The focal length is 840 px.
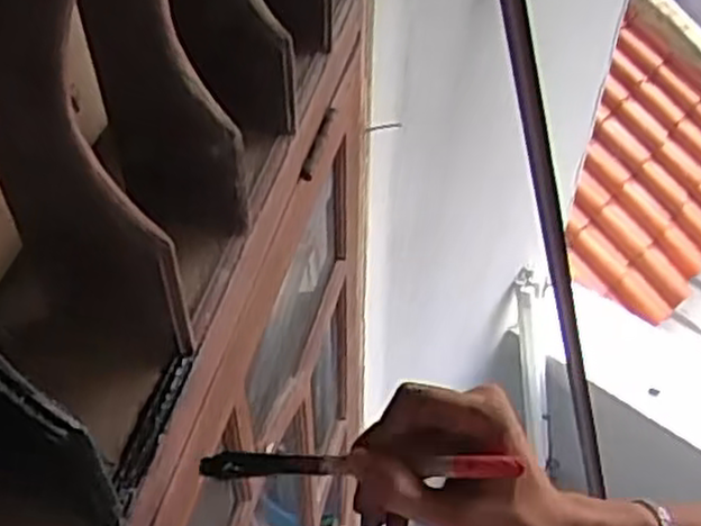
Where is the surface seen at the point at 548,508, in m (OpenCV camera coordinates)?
(0.098, 0.121, 0.418)

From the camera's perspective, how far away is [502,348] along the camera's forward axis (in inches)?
73.56

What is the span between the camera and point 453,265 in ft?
5.421

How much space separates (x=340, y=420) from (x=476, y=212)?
22.93 inches

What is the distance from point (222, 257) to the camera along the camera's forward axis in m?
0.512

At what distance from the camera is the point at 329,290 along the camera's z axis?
0.895m

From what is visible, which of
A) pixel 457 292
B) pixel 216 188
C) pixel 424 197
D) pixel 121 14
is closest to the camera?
pixel 121 14

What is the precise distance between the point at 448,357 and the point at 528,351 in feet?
0.611

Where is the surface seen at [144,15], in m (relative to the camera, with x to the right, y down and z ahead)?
(-0.108, -0.130, 0.436)

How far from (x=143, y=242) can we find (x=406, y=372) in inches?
56.31

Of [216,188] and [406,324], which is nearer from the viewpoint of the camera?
[216,188]

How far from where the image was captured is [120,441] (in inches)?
17.19

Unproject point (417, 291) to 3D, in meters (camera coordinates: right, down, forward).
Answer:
(0.132, 0.057, 1.660)

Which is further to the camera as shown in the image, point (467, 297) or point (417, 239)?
point (467, 297)

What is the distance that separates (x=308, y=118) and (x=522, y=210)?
41.00 inches

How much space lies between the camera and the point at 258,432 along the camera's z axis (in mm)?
724

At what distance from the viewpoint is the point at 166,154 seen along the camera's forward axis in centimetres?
51.6

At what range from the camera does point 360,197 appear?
0.933 metres

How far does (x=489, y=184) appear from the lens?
1.538 meters

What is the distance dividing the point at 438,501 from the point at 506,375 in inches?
60.14

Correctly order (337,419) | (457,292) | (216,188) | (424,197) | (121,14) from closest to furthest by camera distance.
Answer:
(121,14) < (216,188) < (337,419) < (424,197) < (457,292)

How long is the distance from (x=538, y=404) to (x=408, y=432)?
5.164 ft

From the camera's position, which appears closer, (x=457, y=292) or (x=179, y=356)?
(x=179, y=356)
